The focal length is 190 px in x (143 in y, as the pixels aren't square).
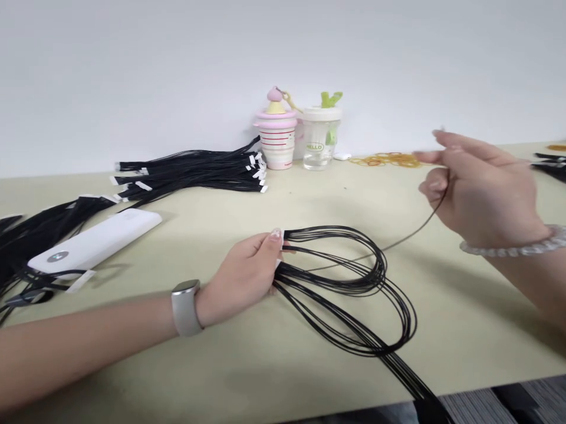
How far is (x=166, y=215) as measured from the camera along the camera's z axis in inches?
13.93

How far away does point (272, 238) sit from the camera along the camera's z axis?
0.21 meters

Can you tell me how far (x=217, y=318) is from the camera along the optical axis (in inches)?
6.62

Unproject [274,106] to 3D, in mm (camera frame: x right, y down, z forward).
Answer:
(-17, -308, 417)

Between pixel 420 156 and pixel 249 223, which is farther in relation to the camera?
pixel 249 223

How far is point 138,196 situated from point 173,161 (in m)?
0.16

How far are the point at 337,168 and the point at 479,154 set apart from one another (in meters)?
0.37

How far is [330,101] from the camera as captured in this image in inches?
16.15

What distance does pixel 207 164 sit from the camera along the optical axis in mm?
492

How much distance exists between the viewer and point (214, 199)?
39.6cm

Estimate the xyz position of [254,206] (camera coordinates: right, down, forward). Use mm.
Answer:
(-54, -15, 369)

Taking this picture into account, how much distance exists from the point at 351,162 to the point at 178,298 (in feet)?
1.85

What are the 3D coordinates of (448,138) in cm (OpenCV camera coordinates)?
(15.8, -9.3, 18.1)

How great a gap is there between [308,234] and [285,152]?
0.35m

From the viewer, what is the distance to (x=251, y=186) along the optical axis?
436 mm

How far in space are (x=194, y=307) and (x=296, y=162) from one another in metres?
0.50

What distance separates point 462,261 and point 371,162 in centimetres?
40.6

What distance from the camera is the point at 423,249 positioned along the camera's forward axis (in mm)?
268

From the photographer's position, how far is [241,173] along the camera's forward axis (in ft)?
1.50
